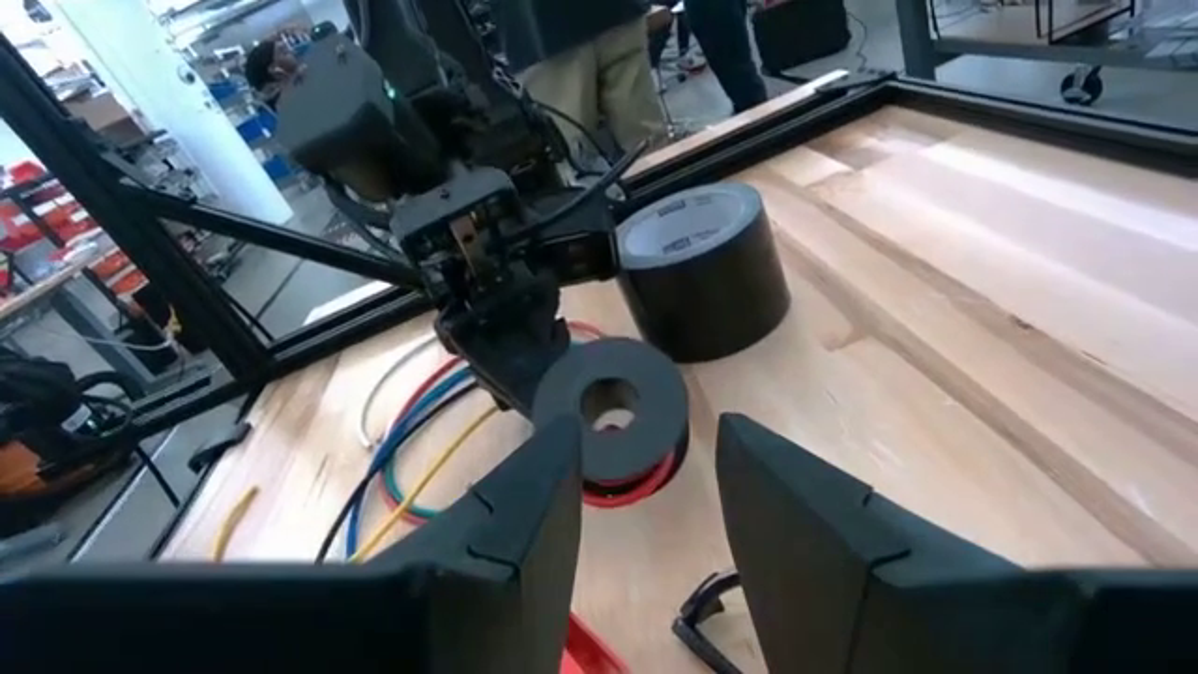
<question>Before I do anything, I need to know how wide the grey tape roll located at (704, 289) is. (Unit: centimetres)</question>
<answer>10.0 cm</answer>
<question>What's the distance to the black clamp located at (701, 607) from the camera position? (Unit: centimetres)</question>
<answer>24.0 cm</answer>
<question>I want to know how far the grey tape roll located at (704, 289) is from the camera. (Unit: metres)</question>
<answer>0.365 m</answer>
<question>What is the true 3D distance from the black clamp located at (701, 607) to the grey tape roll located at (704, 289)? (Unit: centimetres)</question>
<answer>18.6 cm</answer>
